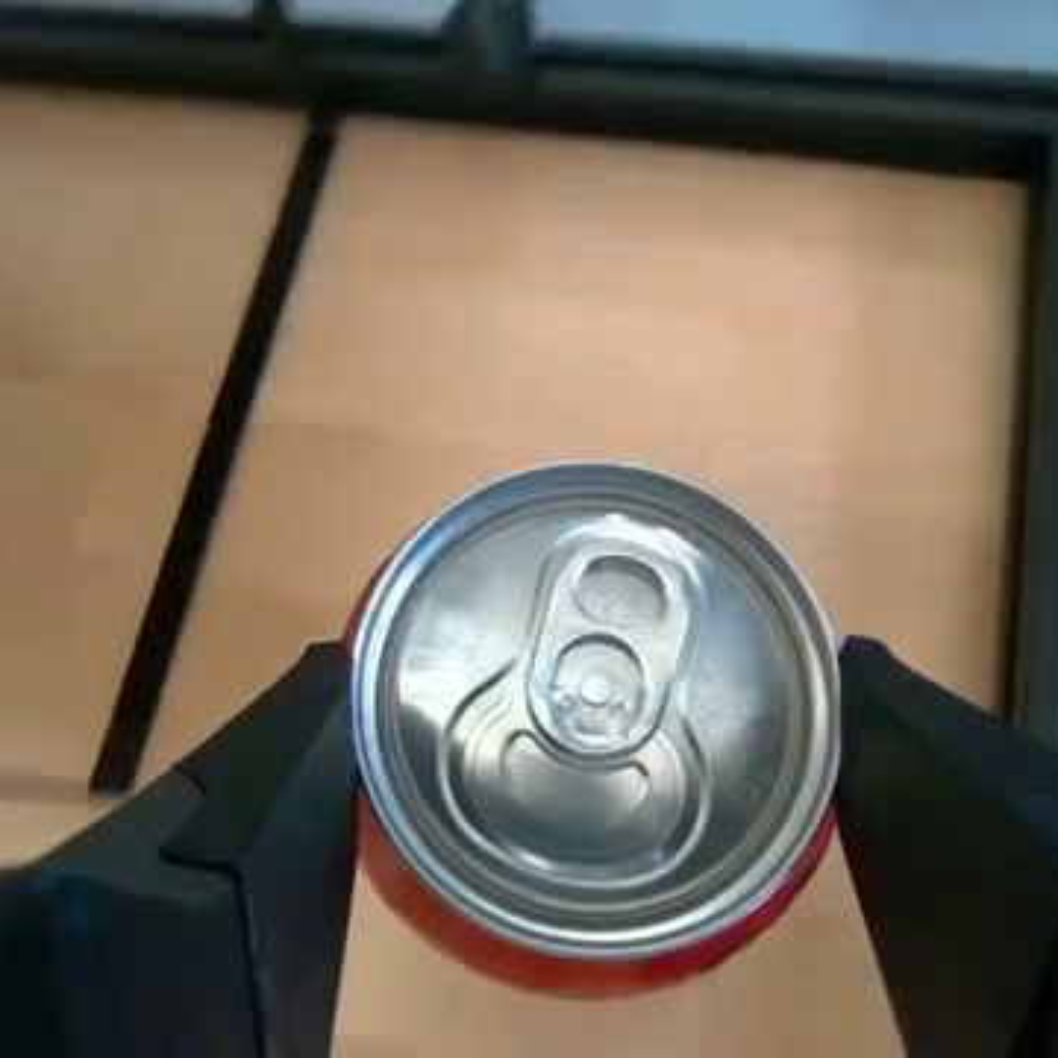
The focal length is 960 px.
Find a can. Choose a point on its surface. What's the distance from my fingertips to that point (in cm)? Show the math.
Where the fingertips would meet: pixel (604, 694), depth ≈ 10.9 cm
Can: pixel (592, 648), depth ≈ 9.9 cm
Ahead = object depth - fingertip depth = 9.9 - 10.9 = -1.0 cm
Right of the fingertips ≈ -0.2 cm
Down from the fingertips ≈ -0.6 cm
Distance = √(ahead² + right² + down²) = √((-1.0)² + (-0.2)² + (-0.6)²) = 1.2 cm
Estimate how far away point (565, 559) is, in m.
0.102
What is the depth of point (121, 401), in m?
0.267
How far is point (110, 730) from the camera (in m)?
0.236
